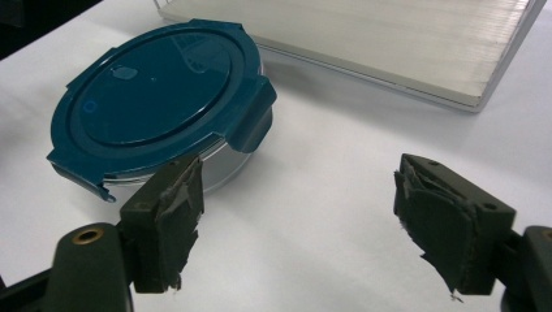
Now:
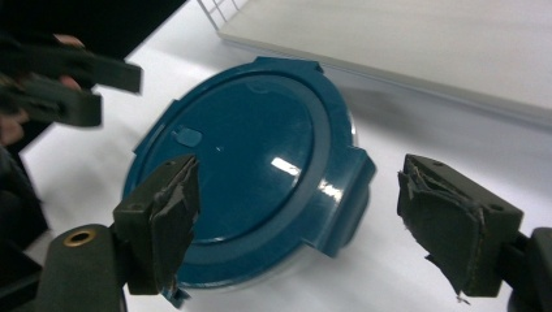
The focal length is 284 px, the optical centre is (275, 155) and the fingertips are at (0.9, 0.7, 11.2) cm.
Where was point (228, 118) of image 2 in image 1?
[163, 60]
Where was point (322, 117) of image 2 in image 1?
[239, 60]
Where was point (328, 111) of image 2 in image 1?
[245, 55]
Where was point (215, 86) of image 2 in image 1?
[155, 37]
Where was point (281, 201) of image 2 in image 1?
[200, 111]
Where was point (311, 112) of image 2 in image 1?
[232, 56]
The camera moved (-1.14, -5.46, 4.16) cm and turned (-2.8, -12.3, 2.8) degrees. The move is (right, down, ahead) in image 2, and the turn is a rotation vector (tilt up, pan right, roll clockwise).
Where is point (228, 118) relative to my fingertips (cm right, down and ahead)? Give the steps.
Match in image 1: (163, 60)
Lens distortion: small
With the camera's turn undone = (163, 60) rotated by (2.8, 12.3, -2.8) degrees = (223, 54)
Parallax in y = 54 − 118 = -64 px
Pixels from centre = 54 − 155 = -101 px
Depth = (focal length × move down − pixels from centre × move ahead) ÷ parallax = (284 × (-5.46) − (-101) × 4.16) ÷ (-64) = (-1550.64 − (-420.16)) ÷ (-64) = -1130.48 ÷ (-64) = 17.7 cm
Right of the camera = (x − centre x) × depth ÷ focal length = (228 − 275) × 17.7 ÷ 284 = -2.9 cm
Down from the camera = (y − centre y) × depth ÷ focal length = (118 − 155) × 17.7 ÷ 284 = -2.3 cm
Offset = (right, down, depth) − fingertips = (-2.9, -2.3, 17.7) − (0.9, 0.7, 11.2) = (-3.8, -3.0, 6.5) cm
Between the fingers? no
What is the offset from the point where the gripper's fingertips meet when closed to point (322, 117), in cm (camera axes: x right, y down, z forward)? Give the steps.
Match in image 1: (239, 60)
Lens distortion: small
With the camera's turn undone = (239, 60) rotated by (2.8, 12.3, -2.8) degrees = (295, 45)
Parallax in y = 45 − 117 = -72 px
Pixels from centre = 45 − 155 = -110 px
Depth = (focal length × move down − pixels from centre × move ahead) ÷ parallax = (284 × (-5.46) − (-110) × 4.16) ÷ (-72) = (-1550.64 − (-457.6)) ÷ (-72) = -1093.04 ÷ (-72) = 15.2 cm
Right of the camera = (x − centre x) × depth ÷ focal length = (322 − 275) × 15.2 ÷ 284 = 2.5 cm
Down from the camera = (y − centre y) × depth ÷ focal length = (117 − 155) × 15.2 ÷ 284 = -2.0 cm
Offset = (right, down, depth) − fingertips = (2.5, -2.0, 15.2) − (0.9, 0.7, 11.2) = (1.6, -2.7, 4.0) cm
Between the fingers? no
